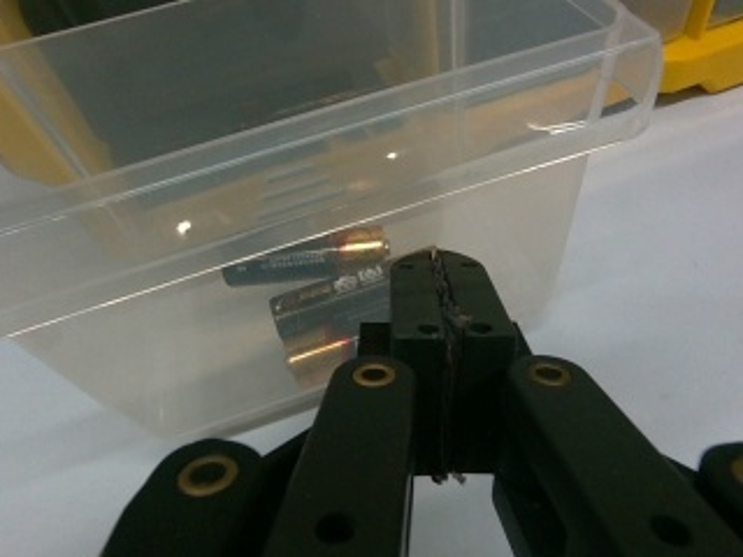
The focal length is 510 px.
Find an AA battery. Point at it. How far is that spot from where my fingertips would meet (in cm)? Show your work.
Where the fingertips would meet: pixel (428, 312), depth ≈ 11.4 cm
AA battery: pixel (335, 254), depth ≈ 9.7 cm
Forward = object depth − fingertip depth = 9.7 − 11.4 = -1.7 cm
Right of the fingertips ≈ -1.9 cm
Down from the fingertips ≈ -1.2 cm
Total distance = √(forward² + right² + down²) = √((-1.7)² + (-1.9)² + (-1.2)²) = 2.8 cm
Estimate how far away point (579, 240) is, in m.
0.181
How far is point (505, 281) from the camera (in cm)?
13.5
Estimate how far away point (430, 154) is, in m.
0.084
